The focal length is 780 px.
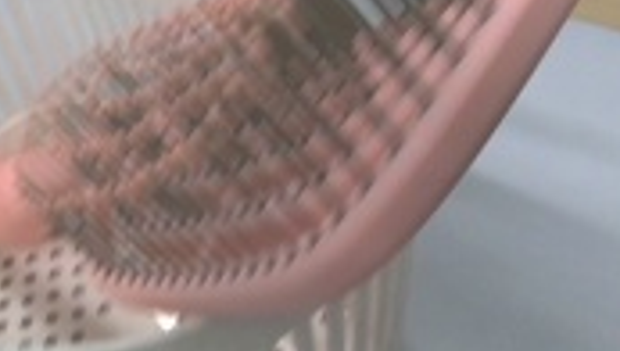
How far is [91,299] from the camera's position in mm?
236

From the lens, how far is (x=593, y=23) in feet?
1.116

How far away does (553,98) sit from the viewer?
11.22 inches

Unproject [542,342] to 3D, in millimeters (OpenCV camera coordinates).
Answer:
(63, 45, 223)

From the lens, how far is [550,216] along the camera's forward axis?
251 mm

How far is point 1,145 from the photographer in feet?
0.834

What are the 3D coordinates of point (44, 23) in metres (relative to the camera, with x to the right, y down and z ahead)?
(-0.083, -0.047, 0.234)

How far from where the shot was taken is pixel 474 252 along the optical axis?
24.4cm

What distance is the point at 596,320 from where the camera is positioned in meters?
0.226

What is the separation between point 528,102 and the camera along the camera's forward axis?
28.5 centimetres

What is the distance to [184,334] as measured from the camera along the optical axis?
4.97 inches

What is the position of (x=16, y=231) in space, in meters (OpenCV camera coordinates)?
(-0.095, 0.018, 0.244)

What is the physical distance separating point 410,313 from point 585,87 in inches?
4.45
